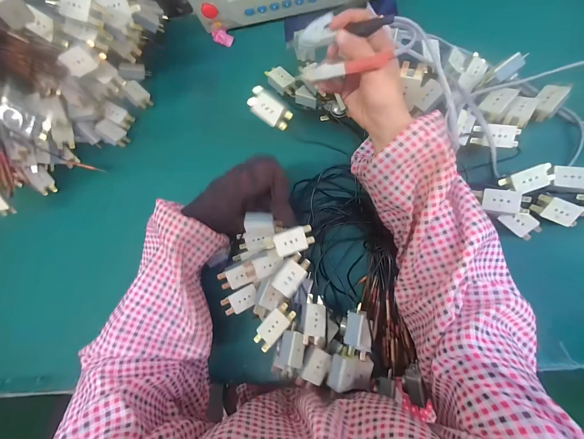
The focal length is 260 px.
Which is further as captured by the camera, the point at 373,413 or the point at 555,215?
the point at 555,215

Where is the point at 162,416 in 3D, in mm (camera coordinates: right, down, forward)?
(-147, 223, 301)

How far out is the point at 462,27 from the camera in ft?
1.42

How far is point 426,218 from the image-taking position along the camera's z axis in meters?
0.27

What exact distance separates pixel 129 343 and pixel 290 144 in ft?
1.54

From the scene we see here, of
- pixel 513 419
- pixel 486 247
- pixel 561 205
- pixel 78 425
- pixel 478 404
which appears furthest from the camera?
pixel 561 205

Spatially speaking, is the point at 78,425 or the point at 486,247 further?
the point at 486,247

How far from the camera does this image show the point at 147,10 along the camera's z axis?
1.397 ft

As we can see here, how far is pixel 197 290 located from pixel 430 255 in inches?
11.40

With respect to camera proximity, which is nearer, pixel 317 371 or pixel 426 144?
pixel 426 144

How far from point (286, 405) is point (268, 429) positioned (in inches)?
2.39

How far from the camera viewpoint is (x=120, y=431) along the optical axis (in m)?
0.24

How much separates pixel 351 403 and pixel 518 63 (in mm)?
440

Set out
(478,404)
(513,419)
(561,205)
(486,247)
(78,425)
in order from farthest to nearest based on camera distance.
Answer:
(561,205), (486,247), (78,425), (478,404), (513,419)

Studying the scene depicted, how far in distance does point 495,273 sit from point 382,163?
0.19m

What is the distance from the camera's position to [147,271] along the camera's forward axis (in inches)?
13.28

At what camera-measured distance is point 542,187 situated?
1.063ft

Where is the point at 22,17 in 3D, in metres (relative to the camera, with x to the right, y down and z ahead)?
(-0.295, -0.222, 0.291)

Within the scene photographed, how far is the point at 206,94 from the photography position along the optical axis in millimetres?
512

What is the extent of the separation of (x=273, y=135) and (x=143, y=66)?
0.886 ft

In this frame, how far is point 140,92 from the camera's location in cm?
46.0

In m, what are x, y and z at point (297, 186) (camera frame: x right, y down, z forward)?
(0.008, -0.051, 0.411)

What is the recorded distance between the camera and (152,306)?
326mm
